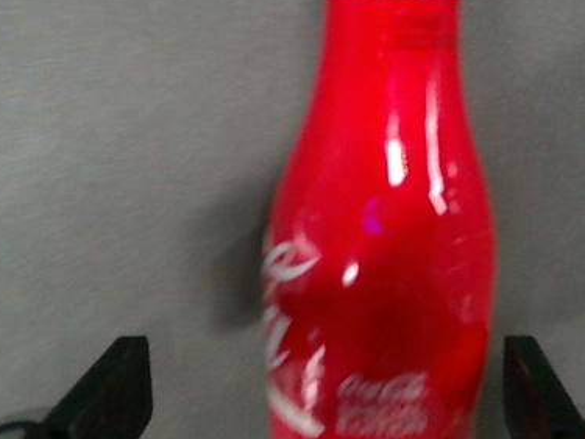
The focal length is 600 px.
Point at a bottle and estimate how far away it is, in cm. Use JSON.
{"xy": [376, 277], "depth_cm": 12.6}
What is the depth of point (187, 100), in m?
0.15
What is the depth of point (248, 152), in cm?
15.3
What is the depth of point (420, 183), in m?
0.13
